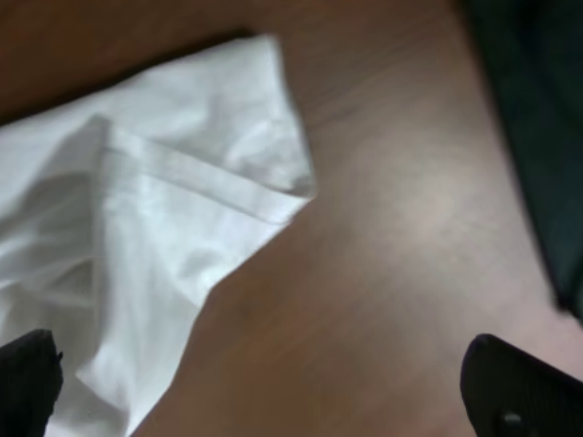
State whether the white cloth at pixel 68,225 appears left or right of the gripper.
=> left
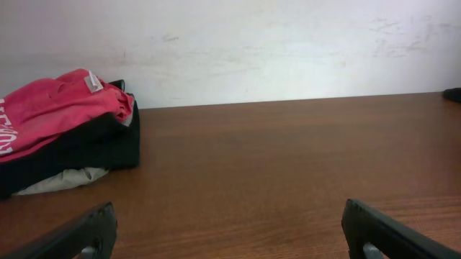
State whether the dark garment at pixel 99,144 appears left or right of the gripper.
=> left
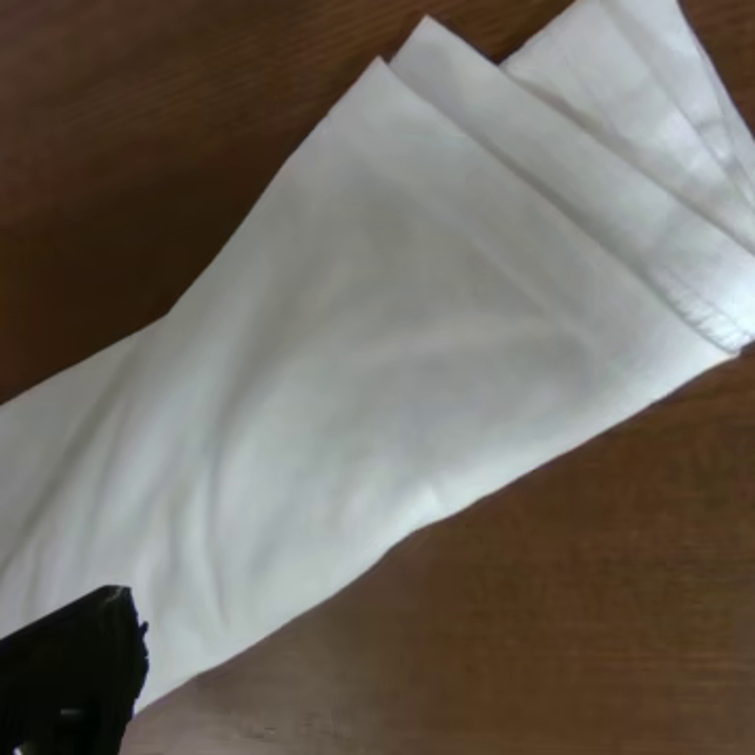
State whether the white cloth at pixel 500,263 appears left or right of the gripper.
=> right
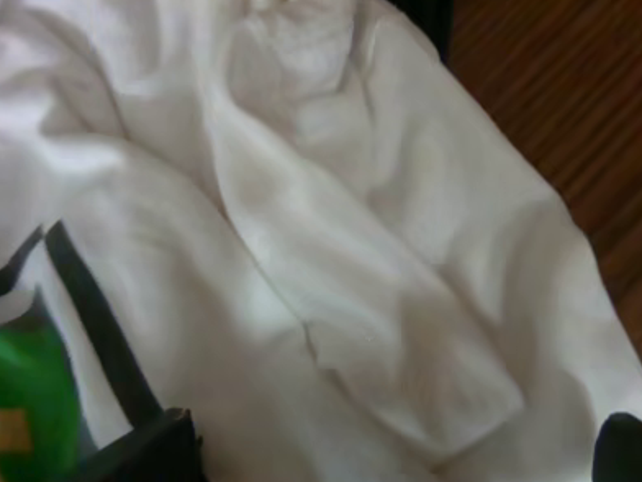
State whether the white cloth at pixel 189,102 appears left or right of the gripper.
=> left
